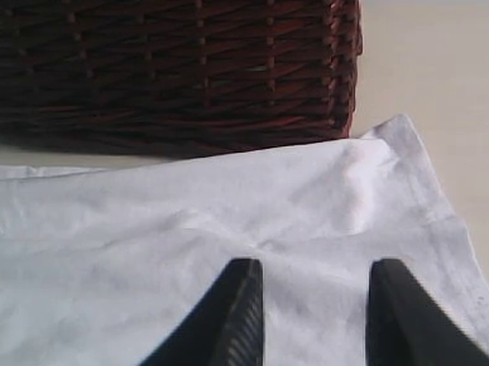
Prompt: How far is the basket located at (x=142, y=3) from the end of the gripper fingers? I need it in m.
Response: 0.307m

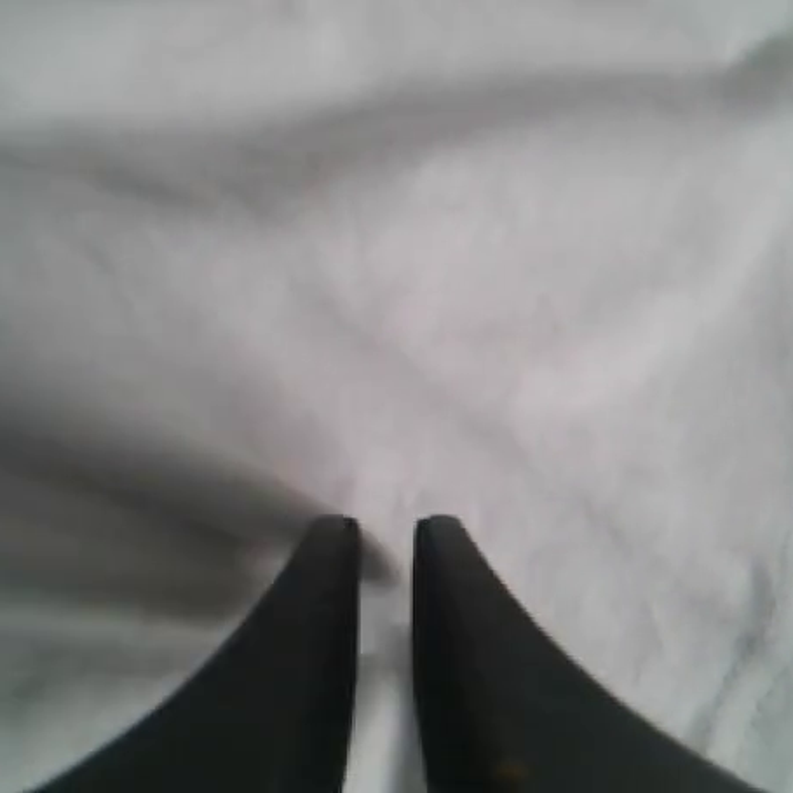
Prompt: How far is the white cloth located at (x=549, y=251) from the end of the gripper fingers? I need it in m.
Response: 0.071m

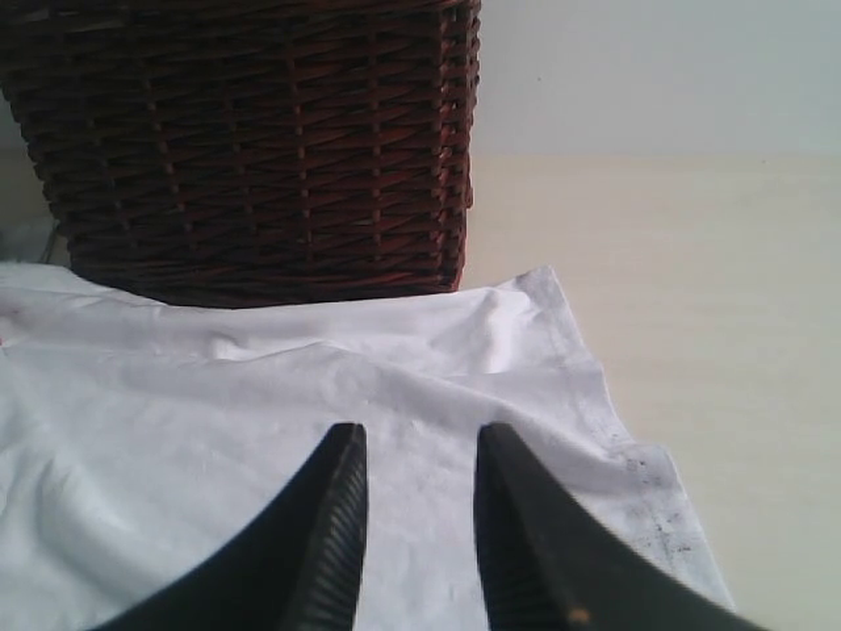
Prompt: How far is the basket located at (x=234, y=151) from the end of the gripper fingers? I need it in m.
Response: 0.308m

